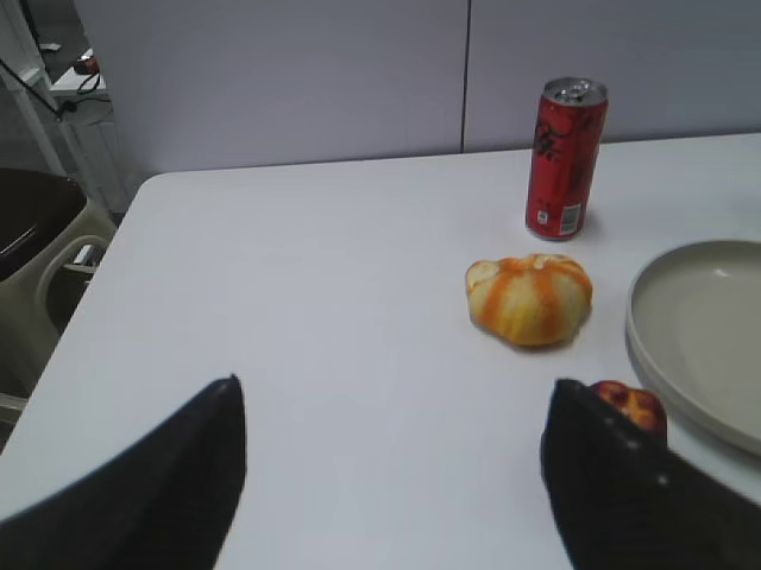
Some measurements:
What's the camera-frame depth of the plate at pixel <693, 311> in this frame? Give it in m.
0.477 m
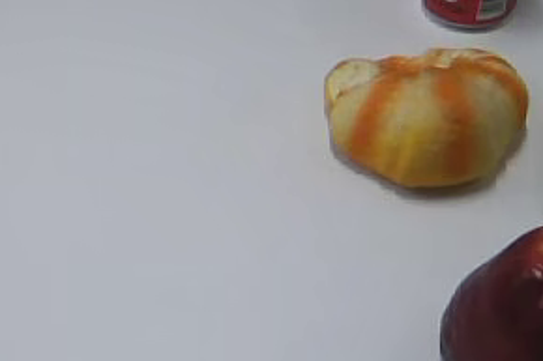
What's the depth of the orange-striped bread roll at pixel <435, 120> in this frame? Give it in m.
0.433 m
